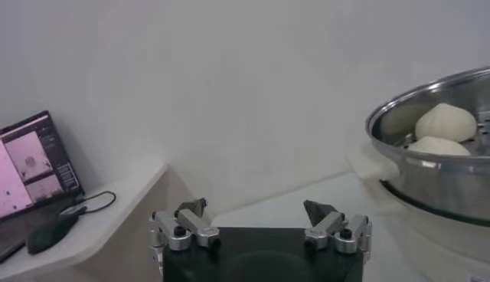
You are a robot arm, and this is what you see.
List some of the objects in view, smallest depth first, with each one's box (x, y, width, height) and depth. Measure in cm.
metal steamer pot: [366, 67, 124, 160]; 23.9 cm
white steamed bun: [407, 136, 64, 20]; 31.1 cm
white steamed bun: [416, 103, 61, 39]; 36.2 cm
black computer mouse: [26, 212, 54, 42]; 45.6 cm
laptop: [0, 111, 83, 152]; 69.7 cm

